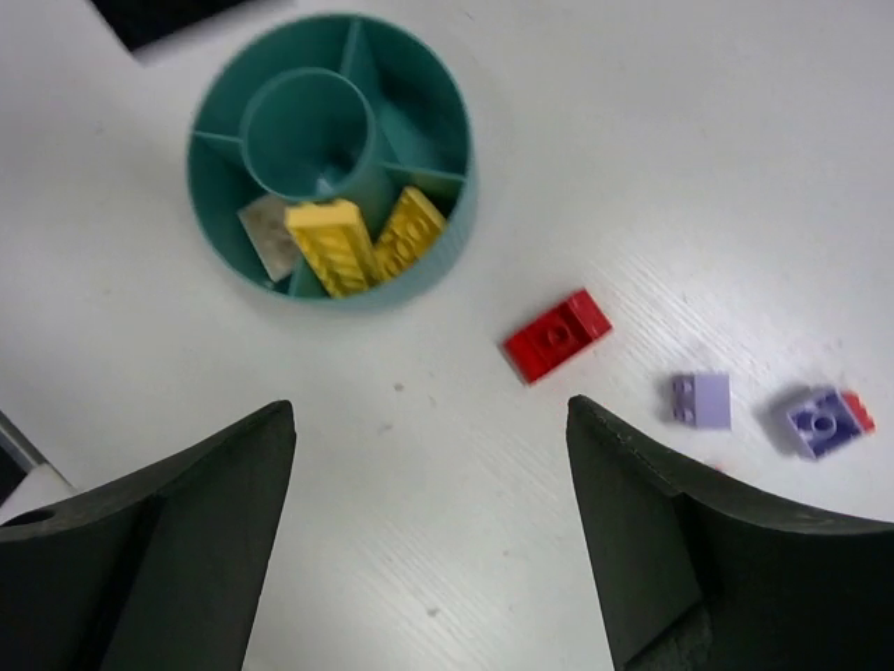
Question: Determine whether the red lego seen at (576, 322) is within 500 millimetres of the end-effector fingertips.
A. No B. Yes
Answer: B. Yes

